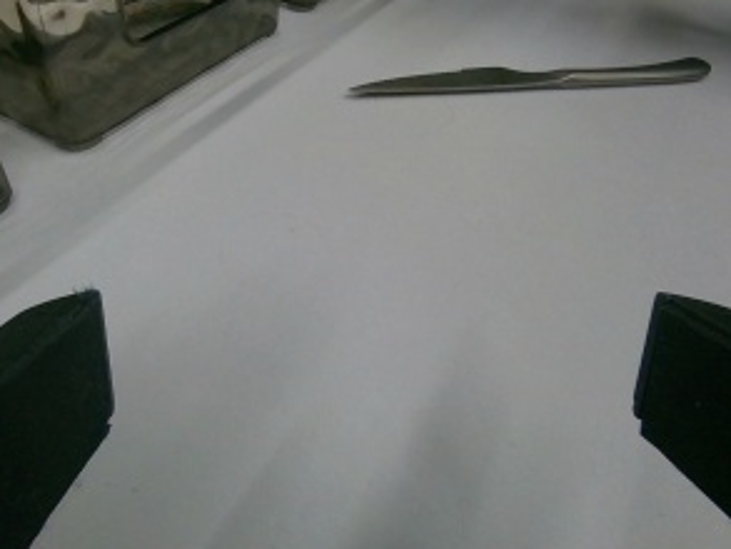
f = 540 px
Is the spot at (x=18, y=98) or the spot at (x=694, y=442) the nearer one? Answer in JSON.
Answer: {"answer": "spot at (x=694, y=442)"}
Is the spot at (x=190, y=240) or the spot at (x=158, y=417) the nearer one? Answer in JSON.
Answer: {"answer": "spot at (x=158, y=417)"}
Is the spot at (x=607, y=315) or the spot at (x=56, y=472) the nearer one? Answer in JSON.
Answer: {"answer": "spot at (x=56, y=472)"}
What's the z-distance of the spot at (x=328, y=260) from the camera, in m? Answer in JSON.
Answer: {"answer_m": 0.19}
